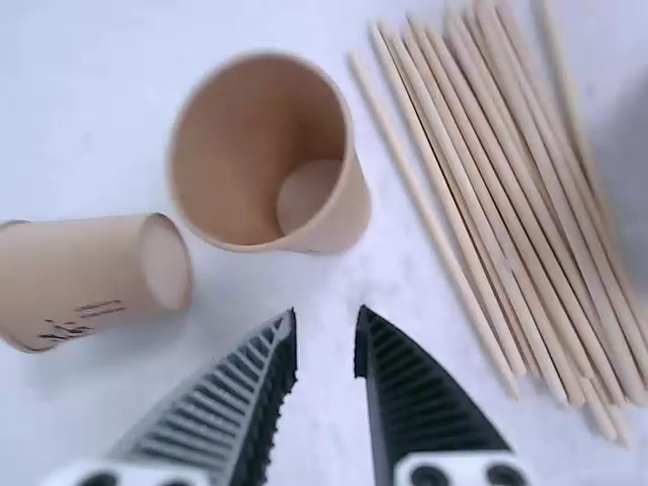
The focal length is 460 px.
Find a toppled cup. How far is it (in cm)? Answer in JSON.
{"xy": [85, 274], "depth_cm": 23.7}
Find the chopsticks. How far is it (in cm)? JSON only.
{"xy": [497, 191], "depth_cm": 22.9}
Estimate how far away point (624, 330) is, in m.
0.20
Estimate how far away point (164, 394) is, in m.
0.28
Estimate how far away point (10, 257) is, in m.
0.24
